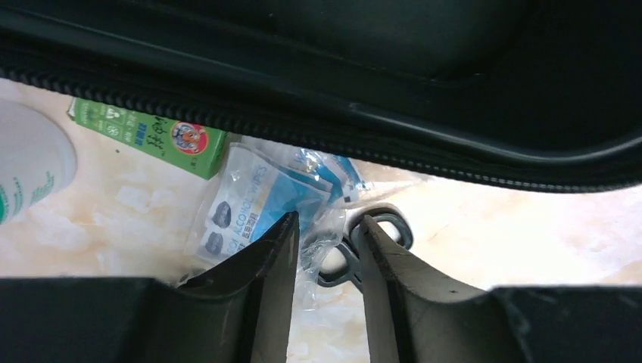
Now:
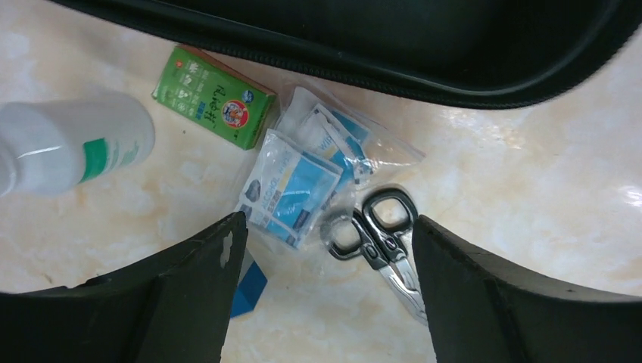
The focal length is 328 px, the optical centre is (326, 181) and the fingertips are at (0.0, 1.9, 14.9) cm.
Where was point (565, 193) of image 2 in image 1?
[569, 206]
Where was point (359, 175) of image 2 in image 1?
[350, 192]
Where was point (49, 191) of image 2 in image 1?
out of view
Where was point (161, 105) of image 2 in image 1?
[83, 127]
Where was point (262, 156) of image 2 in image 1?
[228, 174]
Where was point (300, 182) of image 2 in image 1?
[280, 201]
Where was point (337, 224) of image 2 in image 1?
[322, 248]
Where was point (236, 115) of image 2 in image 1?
[191, 138]
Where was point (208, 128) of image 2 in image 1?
[155, 156]
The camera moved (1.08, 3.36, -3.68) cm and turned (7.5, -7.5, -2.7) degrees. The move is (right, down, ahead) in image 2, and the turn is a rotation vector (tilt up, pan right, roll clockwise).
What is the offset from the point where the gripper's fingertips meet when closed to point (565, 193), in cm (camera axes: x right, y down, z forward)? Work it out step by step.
Same point in image 1: (569, 206)
Lens distortion: small
Corrected for the turn = (569, 206) rotated by (-7.5, 7.5, 2.7) degrees = (647, 270)
Disparity in x = 647 − 565 = 82 px
Pixels from centre = 647 − 326 = 321 px
Depth = (focal length × move right − pixels from centre × move ahead) / disparity = (328 × 1.08 − 321 × (-3.68)) / 82 = (354.24 − (-1181.28)) / 82 = 1535.52 / 82 = 18.7 cm
Right of the camera ≈ 13.8 cm
Down from the camera ≈ 0.7 cm
From the fingertips = (right, down, depth) − fingertips = (13.8, 0.7, 18.7) − (0.0, 1.9, 14.9) = (13.8, -1.2, 3.8) cm
Would the fingertips close on that exact spot? no
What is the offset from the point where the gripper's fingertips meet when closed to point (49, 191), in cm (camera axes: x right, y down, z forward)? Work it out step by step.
Same point in image 1: out of view, so can't triangulate
Estimated depth ≈ 15.3 cm
Right of the camera ≈ -13.1 cm
Down from the camera ≈ 0.5 cm
From the fingertips = (right, down, depth) − fingertips = (-13.1, 0.5, 15.3) − (0.0, 1.9, 14.9) = (-13.1, -1.4, 0.4) cm
Would the fingertips close on that exact spot? no
